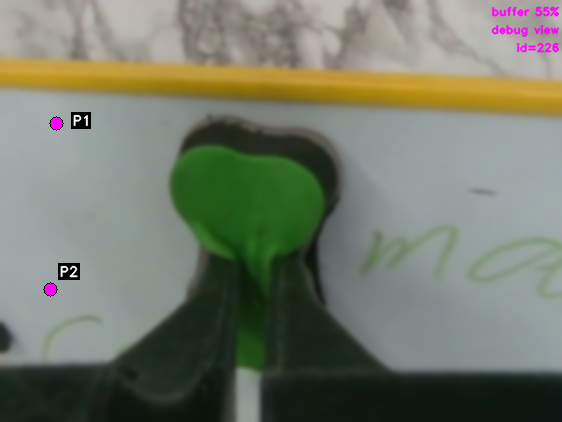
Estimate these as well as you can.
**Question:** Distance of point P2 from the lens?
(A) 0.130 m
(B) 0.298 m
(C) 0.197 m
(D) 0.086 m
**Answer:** C

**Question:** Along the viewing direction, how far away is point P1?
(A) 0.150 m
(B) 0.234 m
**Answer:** A

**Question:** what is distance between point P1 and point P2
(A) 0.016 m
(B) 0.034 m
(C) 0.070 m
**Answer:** C

